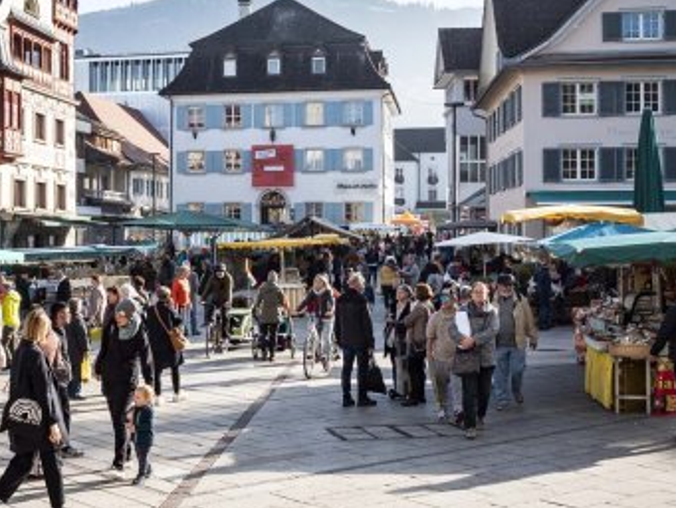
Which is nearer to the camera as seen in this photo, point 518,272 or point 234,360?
point 234,360

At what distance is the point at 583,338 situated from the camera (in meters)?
19.3

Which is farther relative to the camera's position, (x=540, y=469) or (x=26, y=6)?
(x=26, y=6)

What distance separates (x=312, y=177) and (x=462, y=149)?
65.7 ft

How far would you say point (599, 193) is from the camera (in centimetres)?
4349

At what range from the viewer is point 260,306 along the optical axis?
72.3 ft

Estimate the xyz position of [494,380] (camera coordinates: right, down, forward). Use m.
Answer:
(2.21, 1.80, 16.66)

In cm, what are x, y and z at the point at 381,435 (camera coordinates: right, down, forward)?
(49, 215, 1358)

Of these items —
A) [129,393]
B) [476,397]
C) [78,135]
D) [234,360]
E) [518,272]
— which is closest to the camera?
[129,393]

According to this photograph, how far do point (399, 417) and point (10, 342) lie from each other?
9.16 m

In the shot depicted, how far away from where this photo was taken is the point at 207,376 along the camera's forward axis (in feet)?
64.6

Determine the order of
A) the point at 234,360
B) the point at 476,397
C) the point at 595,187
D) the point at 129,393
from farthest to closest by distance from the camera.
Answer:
the point at 595,187 → the point at 234,360 → the point at 476,397 → the point at 129,393

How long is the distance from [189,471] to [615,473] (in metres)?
4.21

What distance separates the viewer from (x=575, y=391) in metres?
17.8

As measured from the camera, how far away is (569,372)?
66.7ft

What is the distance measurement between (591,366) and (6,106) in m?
30.8

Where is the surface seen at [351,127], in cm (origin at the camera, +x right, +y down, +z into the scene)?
(71, -694, 6217)

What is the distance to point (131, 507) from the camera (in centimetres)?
972

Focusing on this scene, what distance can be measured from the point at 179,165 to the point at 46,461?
54402mm

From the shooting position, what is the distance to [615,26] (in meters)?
43.9

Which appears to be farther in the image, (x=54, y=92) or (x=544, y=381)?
(x=54, y=92)

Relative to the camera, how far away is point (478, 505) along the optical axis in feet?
32.7

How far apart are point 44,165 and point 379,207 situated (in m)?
21.4
